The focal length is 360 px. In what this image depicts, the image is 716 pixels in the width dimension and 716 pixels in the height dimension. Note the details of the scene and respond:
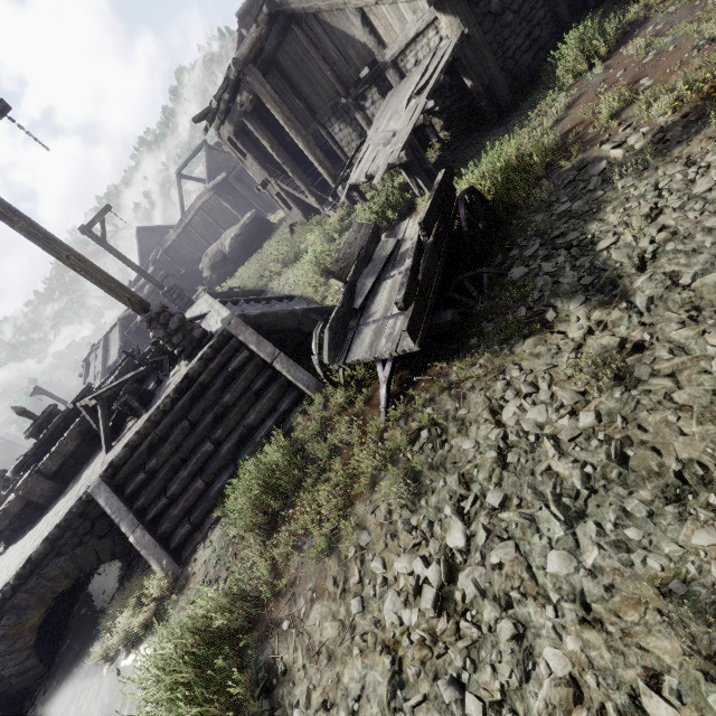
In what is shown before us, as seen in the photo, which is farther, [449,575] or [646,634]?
[449,575]

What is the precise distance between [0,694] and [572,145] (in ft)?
43.7

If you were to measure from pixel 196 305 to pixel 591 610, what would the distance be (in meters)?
15.0

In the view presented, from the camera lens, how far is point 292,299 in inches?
429

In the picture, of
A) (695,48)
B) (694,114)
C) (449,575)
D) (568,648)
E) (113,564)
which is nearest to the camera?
(568,648)

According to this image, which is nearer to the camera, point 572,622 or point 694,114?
point 572,622

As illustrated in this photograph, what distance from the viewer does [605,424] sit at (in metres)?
2.72

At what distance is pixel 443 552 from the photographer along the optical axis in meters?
2.97

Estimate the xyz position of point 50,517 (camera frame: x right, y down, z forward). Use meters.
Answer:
(-6.48, 3.36, 7.55)

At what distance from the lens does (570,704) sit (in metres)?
1.97

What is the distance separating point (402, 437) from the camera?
4.05m

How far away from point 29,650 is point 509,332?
9.63m

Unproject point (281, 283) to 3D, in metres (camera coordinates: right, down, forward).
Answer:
(-2.85, -2.76, 13.30)

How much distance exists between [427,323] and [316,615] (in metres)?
3.24

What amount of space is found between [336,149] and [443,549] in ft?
49.2

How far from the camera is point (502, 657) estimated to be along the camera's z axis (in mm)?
2293

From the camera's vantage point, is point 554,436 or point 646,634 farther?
point 554,436

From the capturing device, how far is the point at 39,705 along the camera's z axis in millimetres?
6117

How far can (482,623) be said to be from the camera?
8.10 feet

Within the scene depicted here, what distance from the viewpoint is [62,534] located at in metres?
6.25

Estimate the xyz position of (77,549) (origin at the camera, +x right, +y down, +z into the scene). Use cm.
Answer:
(-501, 343, 639)

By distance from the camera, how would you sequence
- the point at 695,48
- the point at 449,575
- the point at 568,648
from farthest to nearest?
the point at 695,48, the point at 449,575, the point at 568,648

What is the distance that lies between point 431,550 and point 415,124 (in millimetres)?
7898
